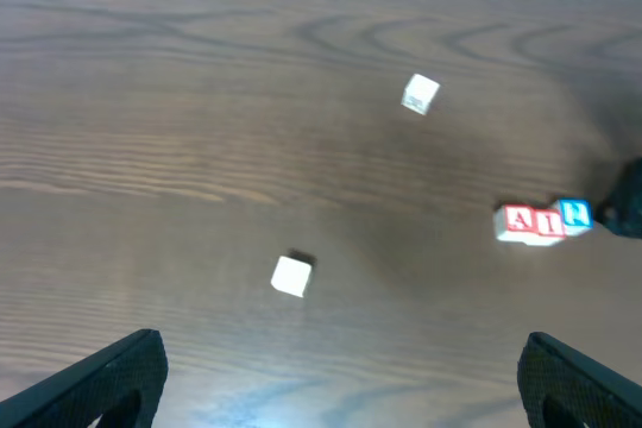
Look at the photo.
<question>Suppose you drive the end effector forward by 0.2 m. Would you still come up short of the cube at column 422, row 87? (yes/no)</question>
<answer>yes</answer>
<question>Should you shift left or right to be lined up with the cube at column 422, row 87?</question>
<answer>right</answer>
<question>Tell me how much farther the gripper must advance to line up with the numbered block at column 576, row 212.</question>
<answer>approx. 0.293 m</answer>
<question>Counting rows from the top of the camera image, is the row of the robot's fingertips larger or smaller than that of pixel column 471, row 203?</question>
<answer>larger</answer>
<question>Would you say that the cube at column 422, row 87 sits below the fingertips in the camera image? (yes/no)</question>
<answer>no</answer>
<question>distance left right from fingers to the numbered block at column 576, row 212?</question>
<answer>right 0.248 m</answer>
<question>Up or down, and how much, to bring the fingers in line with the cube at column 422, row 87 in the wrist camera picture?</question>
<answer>up 0.006 m</answer>
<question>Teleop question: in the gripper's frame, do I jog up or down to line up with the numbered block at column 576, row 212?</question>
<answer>down</answer>
